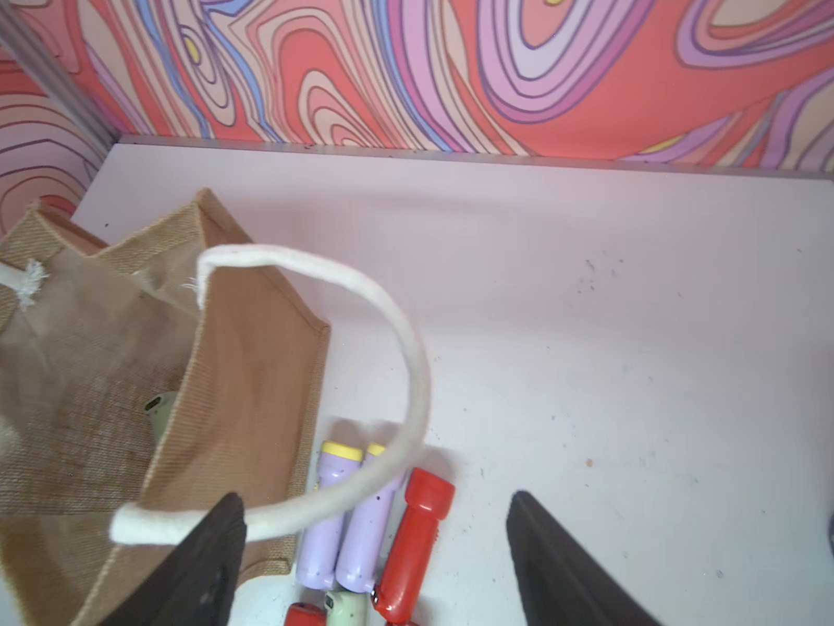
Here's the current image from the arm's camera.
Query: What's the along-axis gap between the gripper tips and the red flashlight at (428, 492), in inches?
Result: ~6.7 in
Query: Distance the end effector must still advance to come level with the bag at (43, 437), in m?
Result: ~0.142 m
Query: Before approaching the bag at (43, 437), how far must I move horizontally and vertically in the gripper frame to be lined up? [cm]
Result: left: 26.7 cm, then down: 11.9 cm
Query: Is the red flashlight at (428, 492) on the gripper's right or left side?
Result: right
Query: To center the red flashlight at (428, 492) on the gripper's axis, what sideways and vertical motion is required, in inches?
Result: right: 1.8 in, then down: 8.2 in
